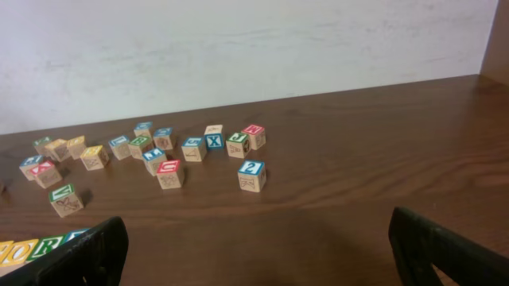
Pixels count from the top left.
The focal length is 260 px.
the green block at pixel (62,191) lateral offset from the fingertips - Left 26.5 centimeters
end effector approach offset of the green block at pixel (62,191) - 22.1 centimeters
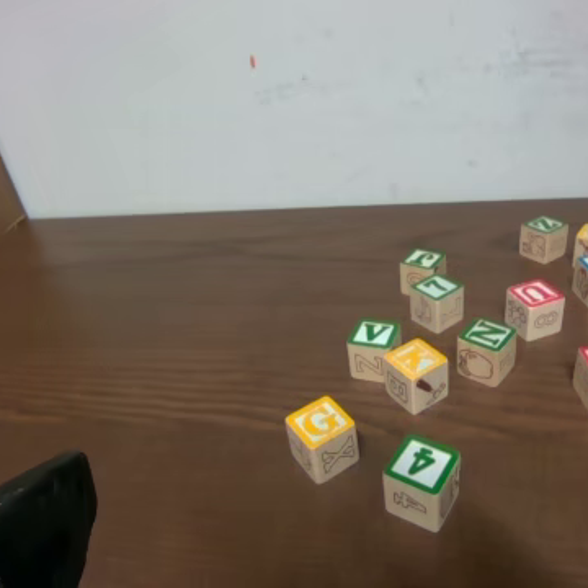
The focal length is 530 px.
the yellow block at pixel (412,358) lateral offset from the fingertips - Right 4.2 centimeters
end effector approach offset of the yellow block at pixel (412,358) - 21.2 centimeters
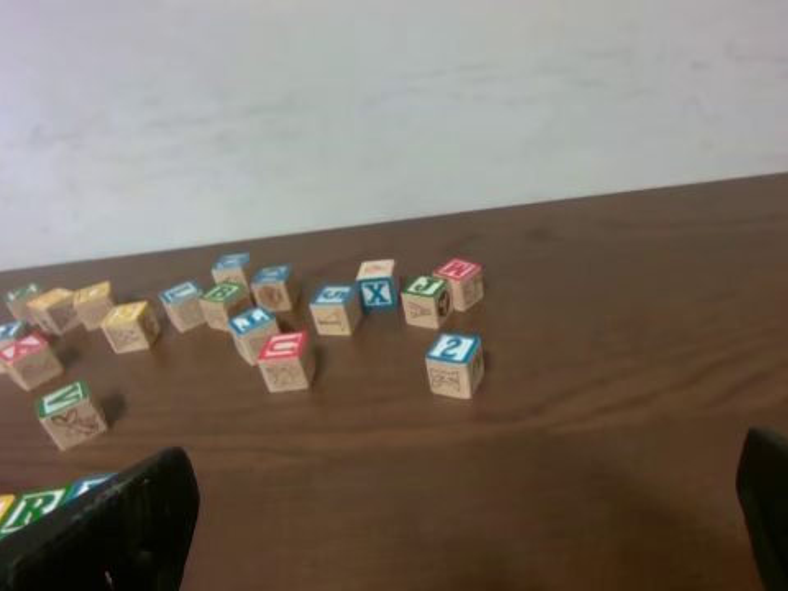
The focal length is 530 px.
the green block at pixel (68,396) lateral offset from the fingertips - Left 26.2 centimeters
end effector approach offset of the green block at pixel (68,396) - 22.1 centimeters
